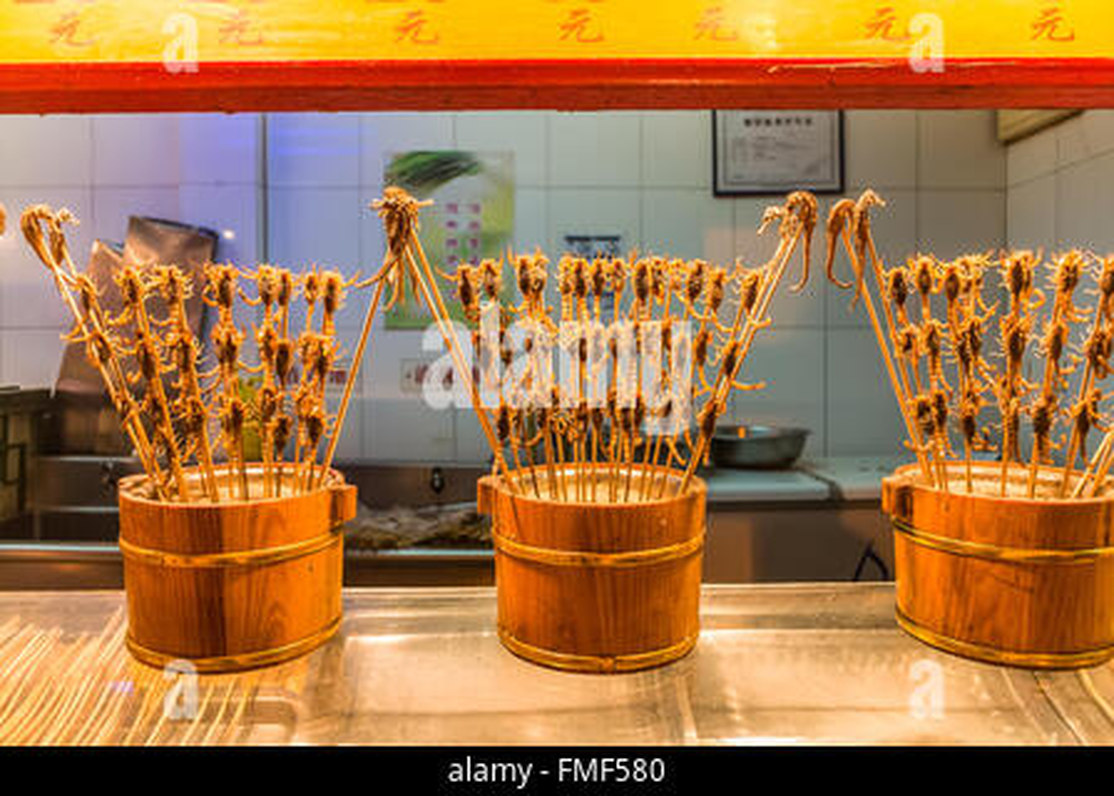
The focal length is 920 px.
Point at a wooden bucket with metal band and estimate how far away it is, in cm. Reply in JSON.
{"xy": [232, 573], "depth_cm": 78.0}
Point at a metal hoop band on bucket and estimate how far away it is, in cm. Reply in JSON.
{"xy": [230, 555], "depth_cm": 77.5}
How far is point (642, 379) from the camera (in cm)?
84.6
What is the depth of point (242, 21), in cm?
89.3
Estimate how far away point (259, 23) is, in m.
0.89
